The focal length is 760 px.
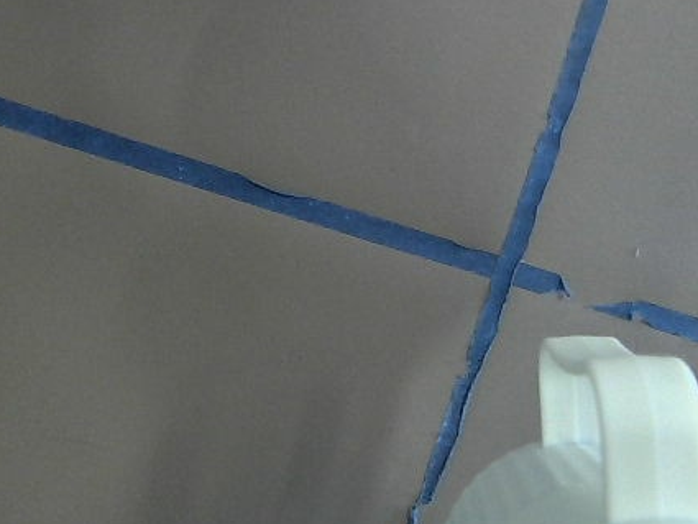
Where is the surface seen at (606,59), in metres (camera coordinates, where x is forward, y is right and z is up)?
(0.300, 0.102, 0.080)

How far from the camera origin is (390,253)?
0.302 meters

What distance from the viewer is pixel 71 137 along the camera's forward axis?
282mm

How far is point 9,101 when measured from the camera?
0.909ft

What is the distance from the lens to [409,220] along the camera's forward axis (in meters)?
0.301

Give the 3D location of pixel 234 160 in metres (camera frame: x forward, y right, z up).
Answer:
(0.290, -0.044, 0.039)

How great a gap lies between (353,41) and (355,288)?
9.5 centimetres

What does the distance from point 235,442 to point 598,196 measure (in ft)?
0.578

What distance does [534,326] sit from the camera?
31.3cm

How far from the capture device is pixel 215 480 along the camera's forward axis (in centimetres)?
30.8

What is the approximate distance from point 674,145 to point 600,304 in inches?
2.82

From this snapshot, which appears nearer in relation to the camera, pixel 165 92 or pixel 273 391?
pixel 165 92

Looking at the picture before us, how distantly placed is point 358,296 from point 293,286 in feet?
0.086

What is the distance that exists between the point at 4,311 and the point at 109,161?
6.9 cm

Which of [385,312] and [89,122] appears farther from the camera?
[385,312]

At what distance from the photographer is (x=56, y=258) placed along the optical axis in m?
0.288

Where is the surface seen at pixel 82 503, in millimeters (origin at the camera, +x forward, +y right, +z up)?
(304, -104, -94)

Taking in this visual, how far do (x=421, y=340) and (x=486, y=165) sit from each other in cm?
7.5

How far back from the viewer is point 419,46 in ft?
0.953

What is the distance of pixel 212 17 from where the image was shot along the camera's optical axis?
0.280 metres
